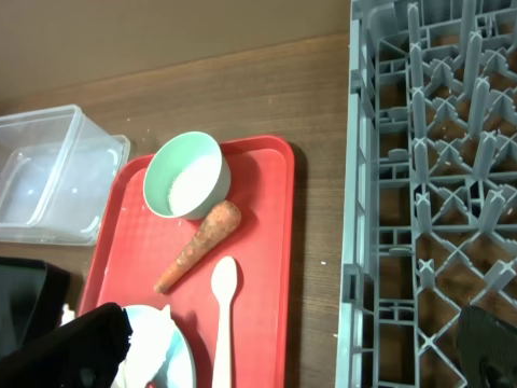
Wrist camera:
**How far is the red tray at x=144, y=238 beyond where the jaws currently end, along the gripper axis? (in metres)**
0.340

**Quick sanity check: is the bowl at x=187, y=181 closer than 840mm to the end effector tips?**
Yep

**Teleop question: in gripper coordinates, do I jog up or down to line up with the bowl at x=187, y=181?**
down

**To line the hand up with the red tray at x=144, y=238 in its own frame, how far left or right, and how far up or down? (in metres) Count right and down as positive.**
[-0.204, 0.186]

